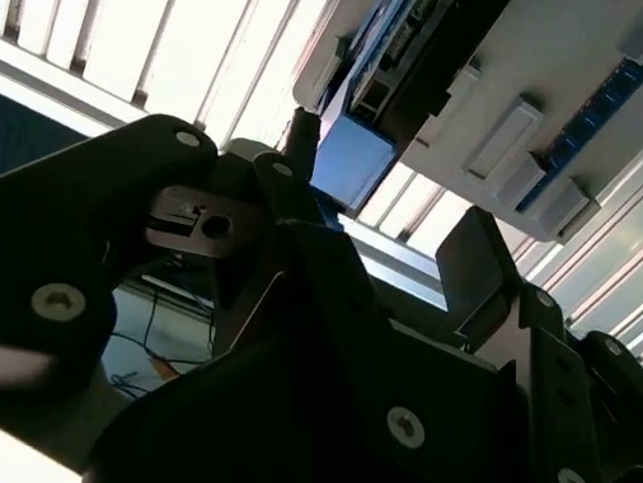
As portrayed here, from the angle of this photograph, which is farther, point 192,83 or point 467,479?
point 192,83

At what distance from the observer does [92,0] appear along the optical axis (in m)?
0.290

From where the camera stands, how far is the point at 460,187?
1.071 feet

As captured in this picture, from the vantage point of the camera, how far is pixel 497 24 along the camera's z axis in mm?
267

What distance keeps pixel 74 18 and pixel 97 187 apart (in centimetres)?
26.5

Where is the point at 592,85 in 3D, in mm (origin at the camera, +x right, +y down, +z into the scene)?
(159, -91, 281)

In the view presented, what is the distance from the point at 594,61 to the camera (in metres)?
0.273

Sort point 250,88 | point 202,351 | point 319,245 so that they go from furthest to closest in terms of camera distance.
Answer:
point 202,351 → point 250,88 → point 319,245

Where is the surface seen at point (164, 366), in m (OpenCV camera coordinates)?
(-0.448, 0.358, 1.488)

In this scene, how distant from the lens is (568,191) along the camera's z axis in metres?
0.313

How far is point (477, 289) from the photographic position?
132 mm

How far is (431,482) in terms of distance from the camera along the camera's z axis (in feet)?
0.211

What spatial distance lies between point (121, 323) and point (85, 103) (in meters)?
1.187

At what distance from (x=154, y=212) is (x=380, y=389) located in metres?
0.056

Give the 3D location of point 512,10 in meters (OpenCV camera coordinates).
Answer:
(0.105, -0.126, 0.263)

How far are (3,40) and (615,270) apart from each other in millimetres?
438

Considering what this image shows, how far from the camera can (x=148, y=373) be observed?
151.1 cm

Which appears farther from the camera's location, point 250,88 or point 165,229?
point 250,88

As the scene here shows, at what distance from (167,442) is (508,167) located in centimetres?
29.4

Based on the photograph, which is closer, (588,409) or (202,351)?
(588,409)

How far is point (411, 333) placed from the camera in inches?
3.52

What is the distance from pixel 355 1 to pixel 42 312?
25.5 centimetres

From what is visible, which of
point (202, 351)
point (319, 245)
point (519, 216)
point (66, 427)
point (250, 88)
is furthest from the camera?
point (202, 351)
